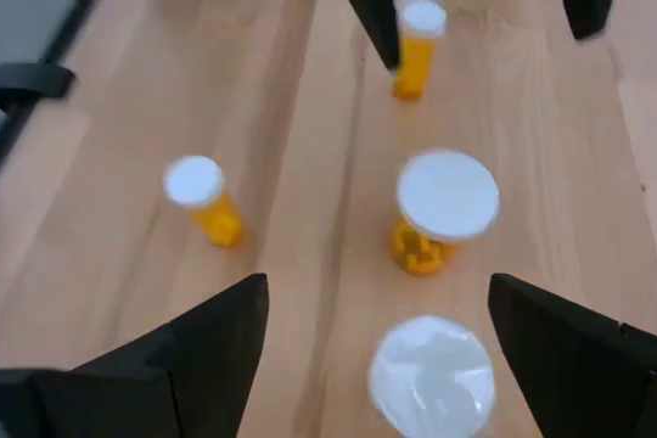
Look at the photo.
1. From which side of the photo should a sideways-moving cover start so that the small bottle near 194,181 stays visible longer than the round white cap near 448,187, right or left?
right
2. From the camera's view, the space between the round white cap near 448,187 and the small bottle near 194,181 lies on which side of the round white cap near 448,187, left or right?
left
